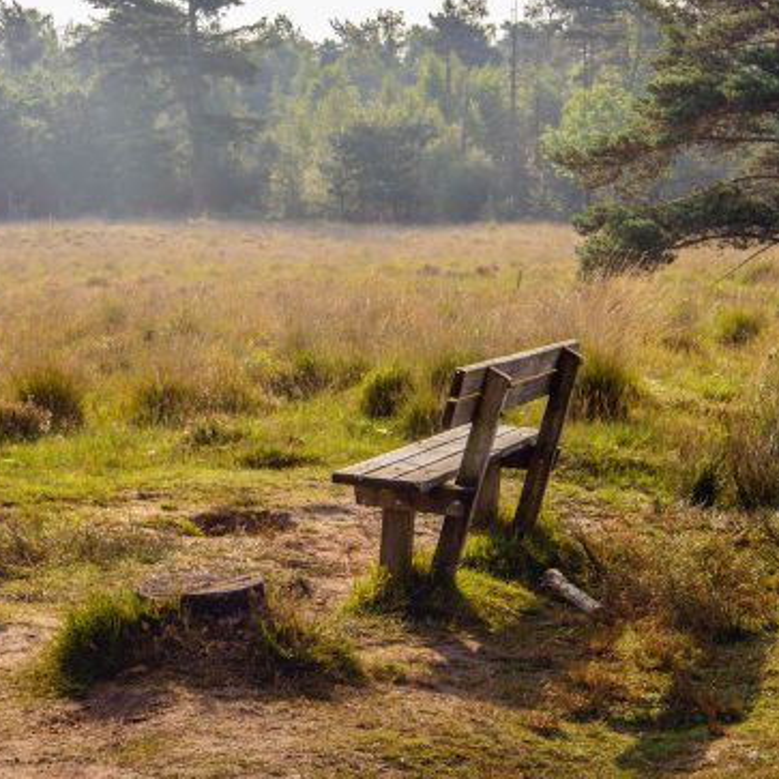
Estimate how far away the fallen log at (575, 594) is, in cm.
574.6
